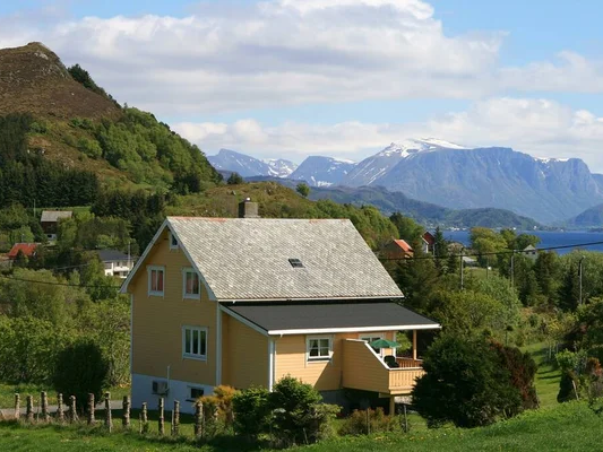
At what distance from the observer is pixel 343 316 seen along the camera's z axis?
39152mm

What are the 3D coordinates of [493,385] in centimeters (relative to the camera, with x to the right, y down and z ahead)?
(578, 481, 3258)

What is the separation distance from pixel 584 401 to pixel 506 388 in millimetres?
2658

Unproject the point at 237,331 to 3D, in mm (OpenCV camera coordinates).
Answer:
(-2298, 3770, 38662)

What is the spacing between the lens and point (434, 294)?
189ft

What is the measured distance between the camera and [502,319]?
65.2m

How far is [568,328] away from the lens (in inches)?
2120

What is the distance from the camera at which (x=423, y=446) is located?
26.6 metres

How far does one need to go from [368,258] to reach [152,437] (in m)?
15.7

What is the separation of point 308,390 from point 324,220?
16338mm

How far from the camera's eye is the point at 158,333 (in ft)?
138

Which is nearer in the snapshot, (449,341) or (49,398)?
(449,341)

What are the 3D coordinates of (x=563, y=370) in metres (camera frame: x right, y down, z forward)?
(9.03, 4.96, 37.29)

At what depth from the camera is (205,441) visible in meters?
30.0

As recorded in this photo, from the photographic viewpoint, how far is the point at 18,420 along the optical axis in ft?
111

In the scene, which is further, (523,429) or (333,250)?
(333,250)

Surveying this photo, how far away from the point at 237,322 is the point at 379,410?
343 inches

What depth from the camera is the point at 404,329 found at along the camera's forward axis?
3902 cm

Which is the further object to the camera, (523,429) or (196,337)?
(196,337)

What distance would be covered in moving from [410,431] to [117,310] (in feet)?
94.7

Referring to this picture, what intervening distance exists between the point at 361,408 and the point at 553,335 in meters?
22.5
